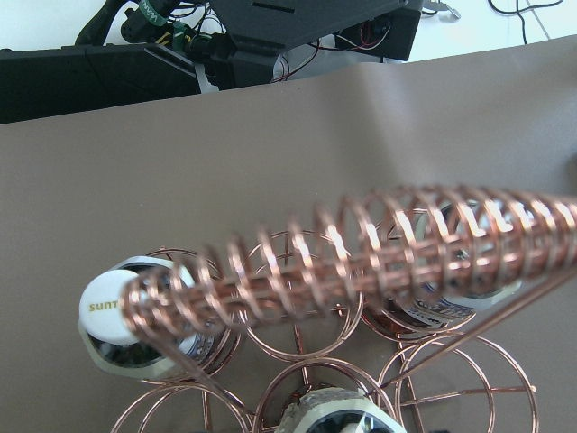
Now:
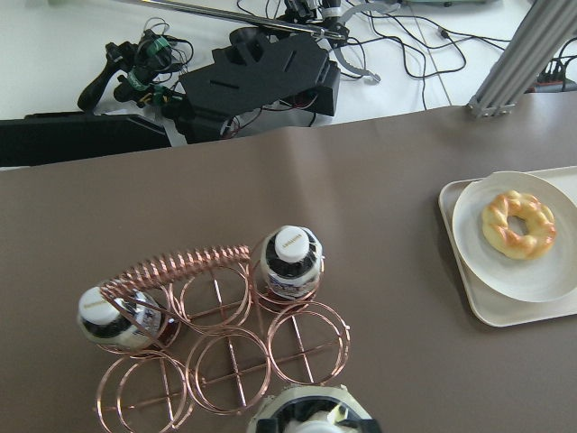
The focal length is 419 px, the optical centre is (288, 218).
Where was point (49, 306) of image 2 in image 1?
[39, 318]
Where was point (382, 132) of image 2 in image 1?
[492, 68]
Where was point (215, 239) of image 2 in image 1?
[273, 220]
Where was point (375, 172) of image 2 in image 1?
[489, 122]
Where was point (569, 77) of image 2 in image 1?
out of view
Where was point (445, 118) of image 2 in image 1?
[574, 50]
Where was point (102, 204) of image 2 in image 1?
[111, 172]
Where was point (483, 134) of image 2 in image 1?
out of view
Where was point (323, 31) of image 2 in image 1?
out of view
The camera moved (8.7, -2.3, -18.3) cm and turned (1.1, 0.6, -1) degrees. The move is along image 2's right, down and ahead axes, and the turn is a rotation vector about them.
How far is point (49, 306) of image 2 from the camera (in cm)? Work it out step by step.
Match in image 1: (39, 318)
Lens distortion: small
Corrected for the turn = (39, 318) rotated by (-1.1, -0.6, 1) degrees = (30, 323)
Disparity in x = 30 - 49 = -19 px
Pixels from centre = 30 - 288 = -258 px
Depth = (focal length * move right - pixels from centre * move ahead) / disparity = (419 * 8.7 - (-258) * (-18.3)) / (-19) = (3645.3 - 4721.4) / (-19) = -1076.1 / (-19) = 56.6 cm
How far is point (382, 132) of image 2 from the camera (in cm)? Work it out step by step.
Match in image 1: (492, 68)
Lens distortion: small
Corrected for the turn = (492, 68) rotated by (-1.1, -0.6, 1) degrees = (488, 81)
Disparity in x = 488 - 382 = 106 px
Pixels from centre = 488 - 288 = 200 px
Depth = (focal length * move right - pixels from centre * move ahead) / disparity = (419 * 8.7 - 200 * (-18.3)) / 106 = (3645.3 - (-3660)) / 106 = 7305.3 / 106 = 68.9 cm
